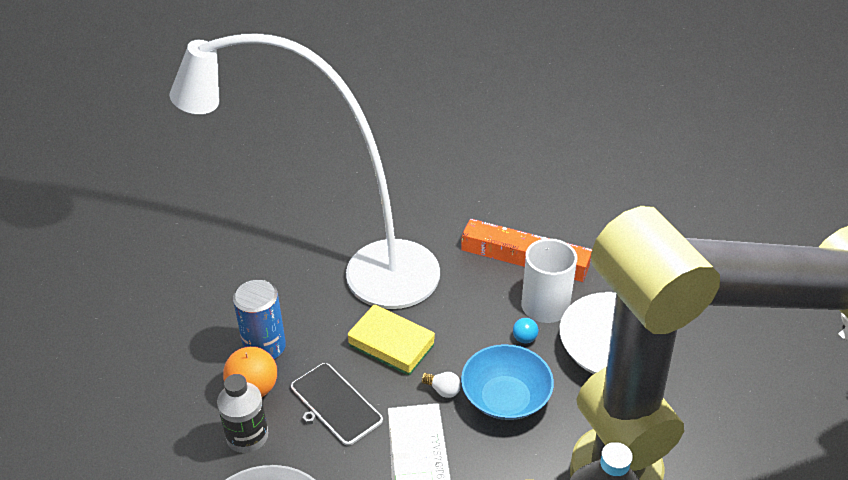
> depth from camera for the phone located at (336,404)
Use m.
Roughly 1.40 meters.
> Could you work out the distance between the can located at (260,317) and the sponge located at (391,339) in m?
approx 0.21 meters
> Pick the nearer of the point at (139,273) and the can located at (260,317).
The can located at (260,317) is the nearer one.
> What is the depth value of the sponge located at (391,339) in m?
Estimated at 1.46 meters.
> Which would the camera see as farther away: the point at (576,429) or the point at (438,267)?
It's the point at (438,267).
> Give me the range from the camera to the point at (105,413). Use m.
About 1.40 meters from the camera.
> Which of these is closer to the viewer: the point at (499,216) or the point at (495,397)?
The point at (495,397), by the look of it.
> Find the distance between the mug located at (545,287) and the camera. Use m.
It's roughly 1.47 meters from the lens.
